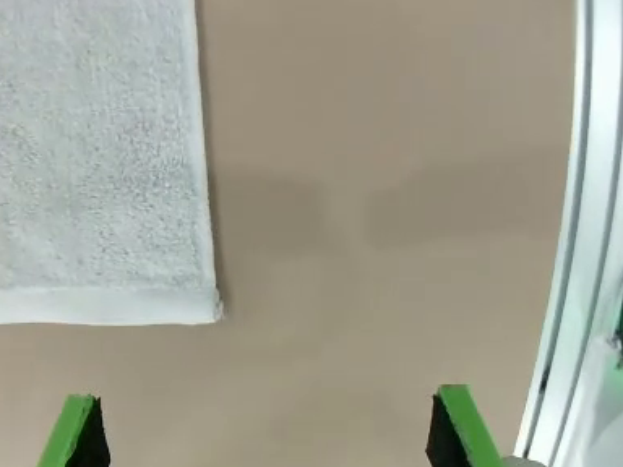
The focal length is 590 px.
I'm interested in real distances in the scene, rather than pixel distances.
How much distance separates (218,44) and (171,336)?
0.418 ft

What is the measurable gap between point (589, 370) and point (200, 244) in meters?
0.358

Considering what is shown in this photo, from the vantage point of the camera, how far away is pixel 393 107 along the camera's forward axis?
21.9 centimetres

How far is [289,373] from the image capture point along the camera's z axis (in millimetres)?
262

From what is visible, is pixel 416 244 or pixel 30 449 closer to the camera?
pixel 416 244

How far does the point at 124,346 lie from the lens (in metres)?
0.254

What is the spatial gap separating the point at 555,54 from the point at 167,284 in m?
0.185

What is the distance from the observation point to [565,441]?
471 millimetres

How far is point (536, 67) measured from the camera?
214 millimetres

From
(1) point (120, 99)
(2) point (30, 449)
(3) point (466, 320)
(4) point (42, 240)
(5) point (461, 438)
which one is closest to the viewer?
(5) point (461, 438)

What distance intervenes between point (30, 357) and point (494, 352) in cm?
22.0

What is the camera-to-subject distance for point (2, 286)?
240mm

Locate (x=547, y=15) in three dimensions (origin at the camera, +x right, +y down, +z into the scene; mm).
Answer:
(93, -84, 206)

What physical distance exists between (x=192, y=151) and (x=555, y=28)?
0.151m

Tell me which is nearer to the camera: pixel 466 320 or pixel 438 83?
pixel 438 83

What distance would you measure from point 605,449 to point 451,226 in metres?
0.346

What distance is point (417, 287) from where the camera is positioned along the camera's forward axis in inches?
9.75

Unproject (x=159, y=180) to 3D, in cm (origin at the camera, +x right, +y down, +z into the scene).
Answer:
(-5.9, -2.1, 22.6)

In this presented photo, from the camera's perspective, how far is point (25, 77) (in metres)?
0.207

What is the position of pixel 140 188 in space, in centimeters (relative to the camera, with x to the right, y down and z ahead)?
(-6.8, -1.8, 22.7)

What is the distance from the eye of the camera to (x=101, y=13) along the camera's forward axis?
20.0 centimetres

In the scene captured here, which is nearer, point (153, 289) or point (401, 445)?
point (153, 289)

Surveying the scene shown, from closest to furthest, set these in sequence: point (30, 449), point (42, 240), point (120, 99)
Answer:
1. point (120, 99)
2. point (42, 240)
3. point (30, 449)
